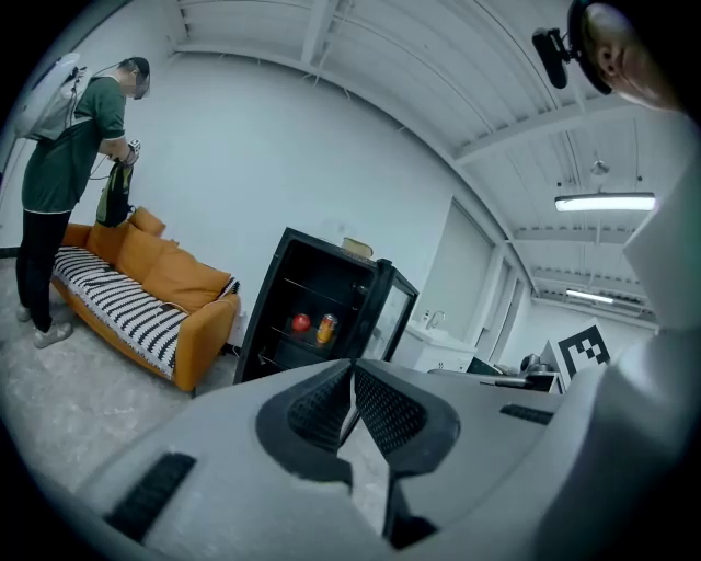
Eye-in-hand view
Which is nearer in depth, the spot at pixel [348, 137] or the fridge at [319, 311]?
the fridge at [319, 311]
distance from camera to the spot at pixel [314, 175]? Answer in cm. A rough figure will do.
approximately 118 centimeters
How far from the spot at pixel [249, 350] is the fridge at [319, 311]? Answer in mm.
approximately 316 millimeters
